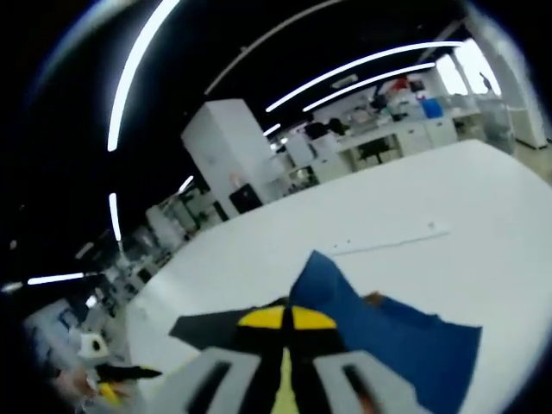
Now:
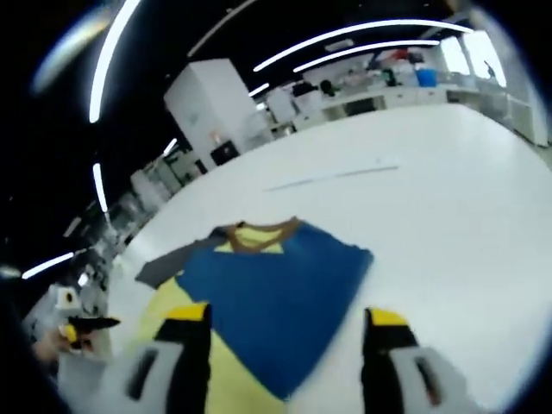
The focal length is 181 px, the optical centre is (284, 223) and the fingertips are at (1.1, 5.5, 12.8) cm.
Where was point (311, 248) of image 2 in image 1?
[408, 328]
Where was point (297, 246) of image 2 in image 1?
[390, 323]
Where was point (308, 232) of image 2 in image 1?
[397, 308]
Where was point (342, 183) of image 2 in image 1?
[396, 253]
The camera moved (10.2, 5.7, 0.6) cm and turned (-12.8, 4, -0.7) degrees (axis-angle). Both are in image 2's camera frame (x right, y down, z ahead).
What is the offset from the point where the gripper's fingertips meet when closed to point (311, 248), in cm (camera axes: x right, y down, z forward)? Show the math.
Same point in image 1: (408, 328)
Lens distortion: too large to triangulate
Depth by eye ≈ 20.2 cm
Right of the camera = (x − centre x) × depth / focal length = (311 − 284) × 20.2 / 181 = 3.0 cm
Down from the camera = (y − centre y) × depth / focal length = (248 − 223) × 20.2 / 181 = 2.8 cm
Offset = (right, down, depth) − fingertips = (3.0, 2.8, 20.2) − (1.1, 5.5, 12.8) = (1.9, -2.7, 7.4) cm
Is that point where the fingertips would close? no
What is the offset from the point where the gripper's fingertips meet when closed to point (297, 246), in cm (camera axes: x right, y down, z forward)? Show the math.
Same point in image 1: (390, 323)
Lens distortion: too large to triangulate
Depth by eye ≈ 21.5 cm
Right of the camera = (x − centre x) × depth / focal length = (297 − 284) × 21.5 / 181 = 1.5 cm
Down from the camera = (y − centre y) × depth / focal length = (246 − 223) × 21.5 / 181 = 2.7 cm
Offset = (right, down, depth) − fingertips = (1.5, 2.7, 21.5) − (1.1, 5.5, 12.8) = (0.4, -2.8, 8.7) cm
Is that point where the fingertips would close? no
